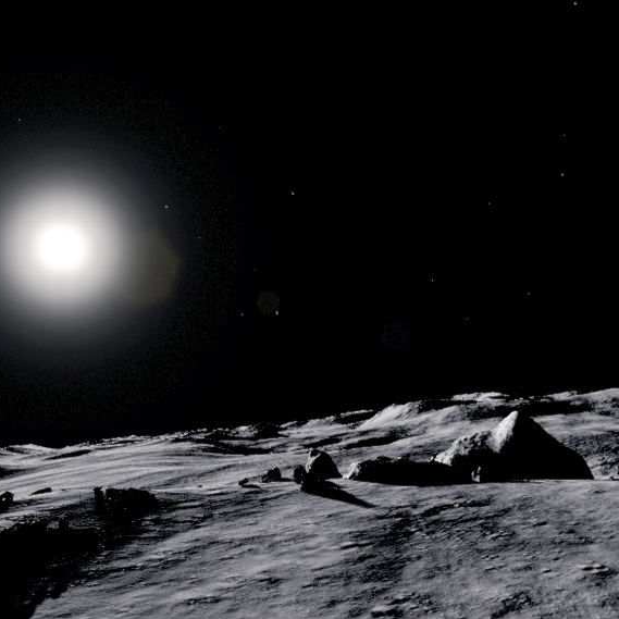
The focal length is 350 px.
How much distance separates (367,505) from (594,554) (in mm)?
12097

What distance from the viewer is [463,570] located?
12.4m

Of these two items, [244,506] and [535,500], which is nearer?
[535,500]

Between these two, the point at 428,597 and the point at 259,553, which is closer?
the point at 428,597

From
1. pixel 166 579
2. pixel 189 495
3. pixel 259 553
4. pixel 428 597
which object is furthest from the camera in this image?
pixel 189 495

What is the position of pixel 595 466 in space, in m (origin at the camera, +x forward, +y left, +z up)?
(53.79, -46.53, -25.95)

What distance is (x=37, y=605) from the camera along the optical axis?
13126mm

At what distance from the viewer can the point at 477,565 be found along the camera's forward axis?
12.7 metres

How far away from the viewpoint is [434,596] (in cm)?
1089

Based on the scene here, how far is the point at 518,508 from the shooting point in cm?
1861

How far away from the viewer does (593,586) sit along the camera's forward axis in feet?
34.2

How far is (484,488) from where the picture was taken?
77.3ft

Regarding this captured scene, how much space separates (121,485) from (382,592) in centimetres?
8003

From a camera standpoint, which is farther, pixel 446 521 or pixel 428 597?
pixel 446 521

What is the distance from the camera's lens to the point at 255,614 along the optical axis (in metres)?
11.0

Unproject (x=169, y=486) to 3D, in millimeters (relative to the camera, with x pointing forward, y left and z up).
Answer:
(68285, 27253, -35398)

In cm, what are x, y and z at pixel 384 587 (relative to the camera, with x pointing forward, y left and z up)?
(1178, -265, -986)

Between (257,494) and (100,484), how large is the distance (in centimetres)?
6987

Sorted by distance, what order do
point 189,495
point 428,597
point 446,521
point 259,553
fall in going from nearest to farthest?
point 428,597, point 259,553, point 446,521, point 189,495

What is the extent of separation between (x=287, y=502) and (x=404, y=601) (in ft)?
47.8

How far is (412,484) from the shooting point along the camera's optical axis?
28919mm

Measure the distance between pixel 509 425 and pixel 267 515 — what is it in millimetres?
27270

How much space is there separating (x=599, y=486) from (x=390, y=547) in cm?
1717
